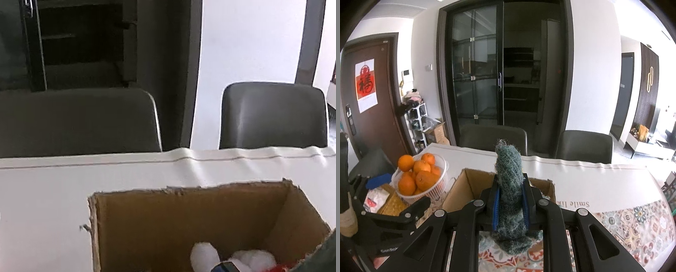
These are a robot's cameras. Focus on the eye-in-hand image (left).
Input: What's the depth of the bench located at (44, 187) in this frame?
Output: The bench located at (44, 187) sits about 19.9 inches away.
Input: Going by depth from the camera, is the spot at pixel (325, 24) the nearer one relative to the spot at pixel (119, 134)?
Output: No.
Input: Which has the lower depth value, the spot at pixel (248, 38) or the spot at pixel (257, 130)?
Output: Should be the spot at pixel (257, 130).
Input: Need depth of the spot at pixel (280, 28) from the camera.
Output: 57.3 inches or so.
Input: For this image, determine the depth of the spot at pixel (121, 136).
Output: It's about 24.4 inches away.
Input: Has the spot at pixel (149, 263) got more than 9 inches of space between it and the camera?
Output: Yes.
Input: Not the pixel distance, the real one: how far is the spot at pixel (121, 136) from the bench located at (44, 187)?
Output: ~7.5 inches
